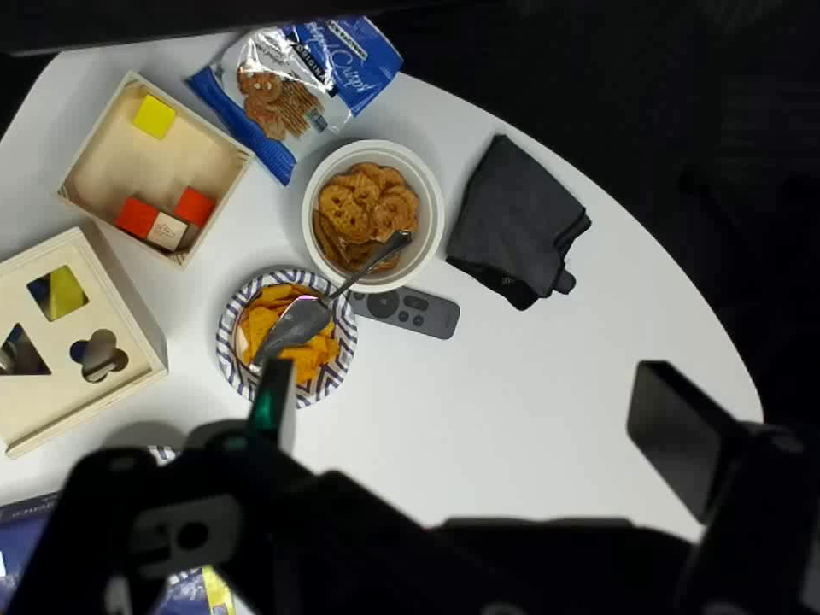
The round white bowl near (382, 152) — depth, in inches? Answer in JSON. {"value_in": 25.2}
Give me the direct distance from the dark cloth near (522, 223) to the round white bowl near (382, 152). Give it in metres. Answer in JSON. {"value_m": 0.195}
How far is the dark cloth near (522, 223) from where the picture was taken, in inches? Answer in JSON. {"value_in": 28.4}
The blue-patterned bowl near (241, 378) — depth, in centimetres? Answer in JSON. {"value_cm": 66.6}
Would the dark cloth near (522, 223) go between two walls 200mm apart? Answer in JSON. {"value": true}
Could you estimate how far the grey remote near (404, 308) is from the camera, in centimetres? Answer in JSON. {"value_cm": 72.1}
